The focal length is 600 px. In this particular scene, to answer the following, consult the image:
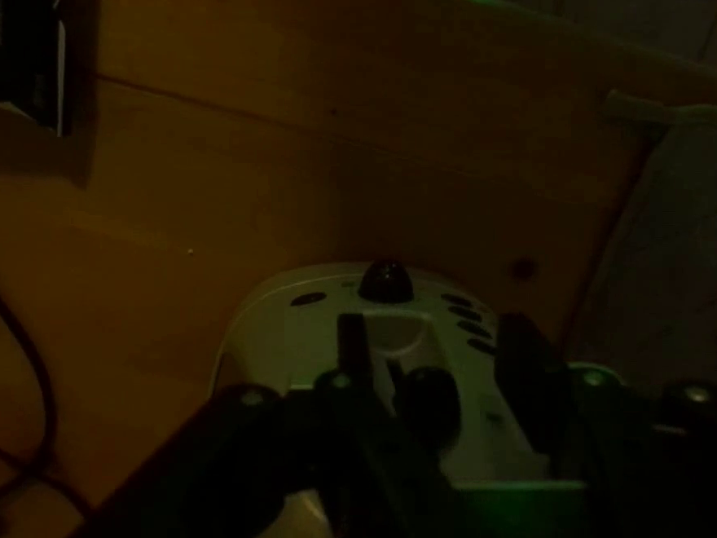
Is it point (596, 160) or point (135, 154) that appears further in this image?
point (596, 160)

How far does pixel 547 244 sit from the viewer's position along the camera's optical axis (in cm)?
35.3

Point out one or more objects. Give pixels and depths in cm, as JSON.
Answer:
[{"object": "black lever switch", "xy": [428, 407], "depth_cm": 20.4}, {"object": "black knob", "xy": [385, 281], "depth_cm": 28.3}]

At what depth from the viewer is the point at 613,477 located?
0.091 metres

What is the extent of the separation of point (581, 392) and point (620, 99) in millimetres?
248

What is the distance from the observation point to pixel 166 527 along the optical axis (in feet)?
0.274

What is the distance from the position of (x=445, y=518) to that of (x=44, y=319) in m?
0.317

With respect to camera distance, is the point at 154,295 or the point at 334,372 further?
the point at 154,295

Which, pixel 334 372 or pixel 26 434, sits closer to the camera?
pixel 334 372

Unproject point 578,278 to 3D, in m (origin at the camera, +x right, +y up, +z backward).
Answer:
(0.129, -0.006, -0.361)

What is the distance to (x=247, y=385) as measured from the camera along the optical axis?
0.392 ft

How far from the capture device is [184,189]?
319mm

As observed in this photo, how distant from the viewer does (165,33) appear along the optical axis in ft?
0.966

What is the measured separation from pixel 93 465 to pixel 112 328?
9.5 centimetres

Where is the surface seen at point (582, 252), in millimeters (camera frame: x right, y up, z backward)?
(129, 10, -356)

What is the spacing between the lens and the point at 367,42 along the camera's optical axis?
307 millimetres

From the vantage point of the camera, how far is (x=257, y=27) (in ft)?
0.980

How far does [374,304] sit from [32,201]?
0.191 m
